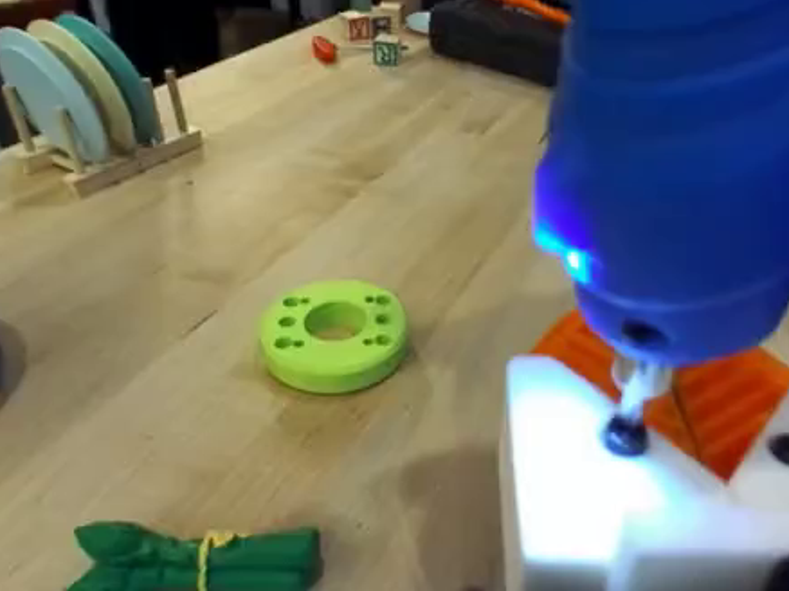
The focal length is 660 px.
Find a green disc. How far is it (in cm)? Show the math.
Pixel: (334, 328)
Opposite edges: (262, 337), (406, 337)
Span in the image = 406 − 262 = 144 px
True span ≈ 8.4 cm
Distance = focal length × true span / span in the image = 660 × 8.4 / 144 = 38.5 cm
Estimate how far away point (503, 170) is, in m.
0.620
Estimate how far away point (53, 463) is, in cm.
32.9
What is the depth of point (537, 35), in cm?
78.7
